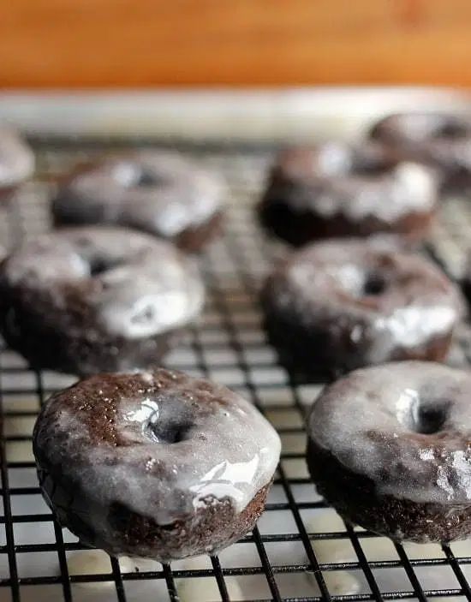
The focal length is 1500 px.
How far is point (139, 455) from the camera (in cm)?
45.8
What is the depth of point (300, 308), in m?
0.557
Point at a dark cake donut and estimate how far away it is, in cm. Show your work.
Position in the image: (154, 463)
Edges: (34, 450), (272, 477)
Size in pixels = sqrt((272 - 34)^2 + (477 - 450)^2) = 240 px
Real size ≈ 7.4 cm
Distance = focal length * real size / size in pixels = 1500 * 7.4 / 240 = 46.2 cm
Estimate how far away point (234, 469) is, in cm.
46.2
